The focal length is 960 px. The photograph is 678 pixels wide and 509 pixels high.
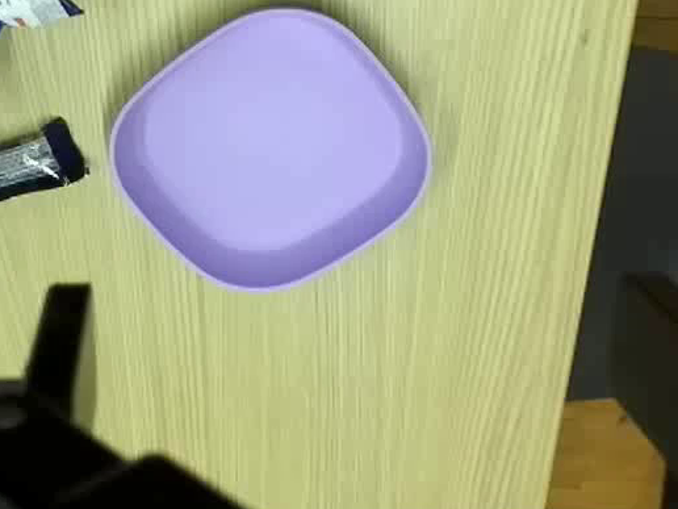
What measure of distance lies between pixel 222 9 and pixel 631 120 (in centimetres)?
54.1

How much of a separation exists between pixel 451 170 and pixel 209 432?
0.296 meters

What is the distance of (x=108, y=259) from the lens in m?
0.677

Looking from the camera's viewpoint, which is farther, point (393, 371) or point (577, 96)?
point (393, 371)

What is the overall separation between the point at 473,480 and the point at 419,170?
0.331 meters

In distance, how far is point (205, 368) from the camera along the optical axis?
0.746 m

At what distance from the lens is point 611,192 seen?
40.59 inches

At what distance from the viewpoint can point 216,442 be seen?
2.600 ft

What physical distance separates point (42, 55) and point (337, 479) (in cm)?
44.1

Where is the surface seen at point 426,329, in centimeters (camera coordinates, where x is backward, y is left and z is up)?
(-74.7, -6.3, -5.6)

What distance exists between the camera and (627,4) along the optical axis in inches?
24.15

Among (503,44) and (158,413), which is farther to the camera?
(158,413)

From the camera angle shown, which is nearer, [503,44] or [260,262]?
[503,44]

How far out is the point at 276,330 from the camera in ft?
2.398

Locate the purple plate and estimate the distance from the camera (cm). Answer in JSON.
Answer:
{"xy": [273, 141], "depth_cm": 63.6}

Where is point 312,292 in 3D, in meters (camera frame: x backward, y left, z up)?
(-0.715, 0.021, -0.028)

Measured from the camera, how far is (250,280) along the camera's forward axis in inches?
26.43

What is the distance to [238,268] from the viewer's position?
0.673m
